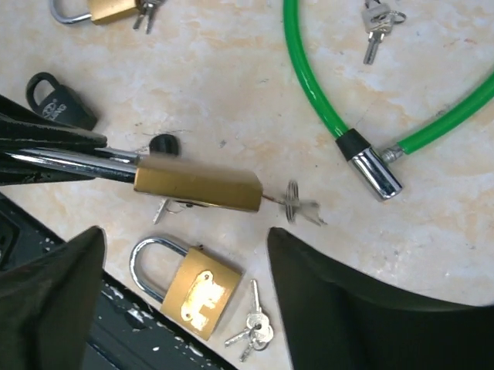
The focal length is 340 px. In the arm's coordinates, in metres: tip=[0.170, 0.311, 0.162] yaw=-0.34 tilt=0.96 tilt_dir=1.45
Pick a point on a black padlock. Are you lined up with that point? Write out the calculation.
Black padlock: pixel (60, 108)
Spot straight below the gripper: (244, 220)
Error right in the image: about -0.171 m
Error up in the image: about 0.106 m
Image right, in the arm's axes = (cos(yaw), sin(yaw)) = (cos(-0.34), sin(-0.34)) = (0.943, -0.333)
Image up, in the arm's axes = (-sin(yaw), cos(yaw)) = (0.333, 0.943)
Move = error right * image right + error up * image up = -0.171 * (0.943, -0.333) + 0.106 * (0.333, 0.943) = (-0.126, 0.157) m
Goal = tip + move = (0.170, 0.311) + (-0.126, 0.157) = (0.044, 0.468) m
Distance to move = sqrt((-0.126)^2 + 0.157^2) = 0.201 m
Lined up (within 0.02 m)? 0.201 >= 0.02, so no
